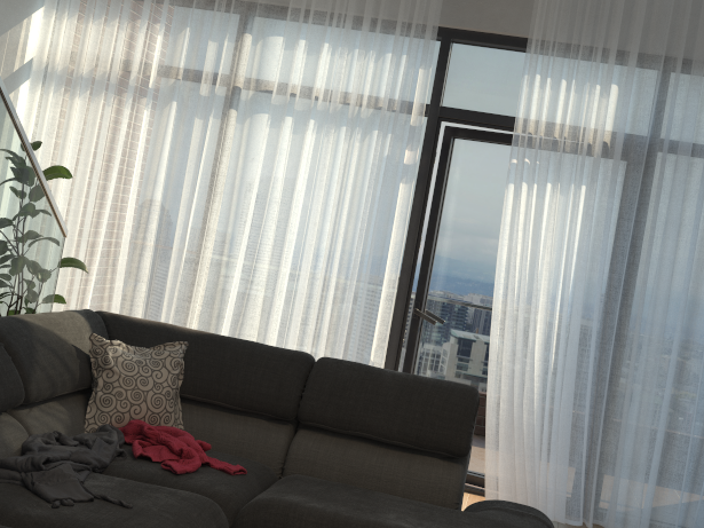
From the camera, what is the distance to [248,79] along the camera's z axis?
5.58m

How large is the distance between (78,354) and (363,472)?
1113 mm

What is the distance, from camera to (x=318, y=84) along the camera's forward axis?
5.67 m

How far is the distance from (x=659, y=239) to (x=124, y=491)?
11.0 feet

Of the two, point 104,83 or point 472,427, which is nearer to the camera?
point 472,427

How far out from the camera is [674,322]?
17.1 ft

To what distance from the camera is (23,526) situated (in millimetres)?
2566

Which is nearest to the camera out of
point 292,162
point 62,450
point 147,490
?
point 147,490

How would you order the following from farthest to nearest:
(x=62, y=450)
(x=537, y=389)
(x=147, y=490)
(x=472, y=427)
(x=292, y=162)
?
(x=292, y=162) → (x=537, y=389) → (x=472, y=427) → (x=62, y=450) → (x=147, y=490)

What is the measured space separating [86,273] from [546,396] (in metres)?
2.67

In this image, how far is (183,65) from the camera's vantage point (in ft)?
18.5

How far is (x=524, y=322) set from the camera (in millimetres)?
5262

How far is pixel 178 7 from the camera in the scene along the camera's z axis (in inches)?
222

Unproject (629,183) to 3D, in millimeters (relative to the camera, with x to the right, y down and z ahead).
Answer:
(1412, -411, 5215)

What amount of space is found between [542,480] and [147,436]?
2.37 m

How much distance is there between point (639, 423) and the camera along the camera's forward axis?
5.22m

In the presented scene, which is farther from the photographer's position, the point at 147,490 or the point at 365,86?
the point at 365,86

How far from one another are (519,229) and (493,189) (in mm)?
484

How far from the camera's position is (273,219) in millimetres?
5684

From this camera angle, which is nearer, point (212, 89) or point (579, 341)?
point (579, 341)

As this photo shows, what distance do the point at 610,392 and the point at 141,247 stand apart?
2691 millimetres

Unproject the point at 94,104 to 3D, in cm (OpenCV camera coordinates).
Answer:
(-147, -91, 570)

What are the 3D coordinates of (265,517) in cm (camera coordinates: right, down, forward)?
(-26, 76, 311)
